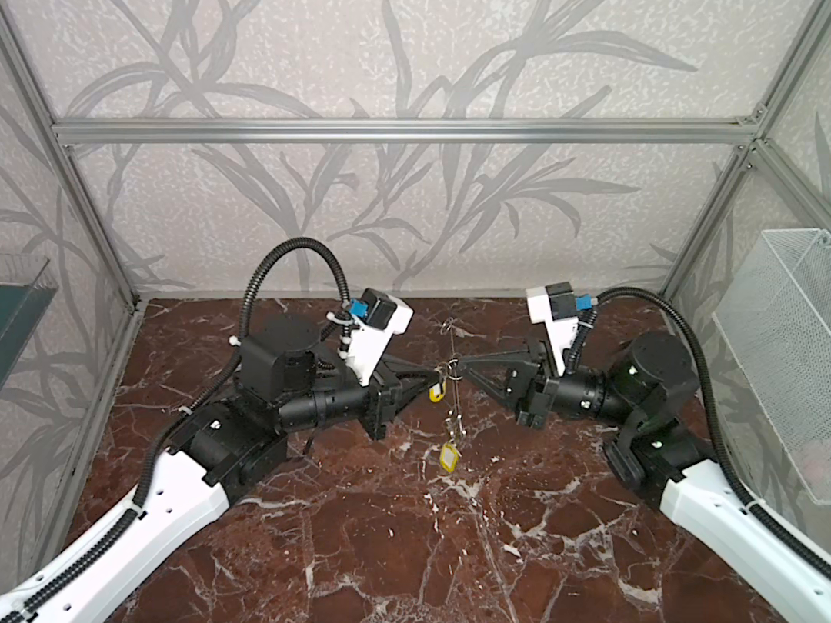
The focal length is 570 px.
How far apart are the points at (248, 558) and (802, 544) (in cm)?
70.4
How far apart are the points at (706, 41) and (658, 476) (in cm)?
73.0
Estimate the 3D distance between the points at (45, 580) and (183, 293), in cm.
91.5
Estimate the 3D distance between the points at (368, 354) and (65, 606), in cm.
32.5
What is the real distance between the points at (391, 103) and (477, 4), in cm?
19.7
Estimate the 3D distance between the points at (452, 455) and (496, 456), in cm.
35.9
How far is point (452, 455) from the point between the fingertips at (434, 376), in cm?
9.5
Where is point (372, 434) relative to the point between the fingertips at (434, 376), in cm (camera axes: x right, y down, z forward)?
-7.0, 5.6, -6.4
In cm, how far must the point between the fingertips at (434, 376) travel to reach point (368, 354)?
11.1
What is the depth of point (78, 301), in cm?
109.5
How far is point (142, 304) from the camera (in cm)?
124.5
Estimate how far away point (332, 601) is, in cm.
83.8
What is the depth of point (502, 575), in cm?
86.2
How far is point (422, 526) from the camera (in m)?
0.909
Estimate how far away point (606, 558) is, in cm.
87.7
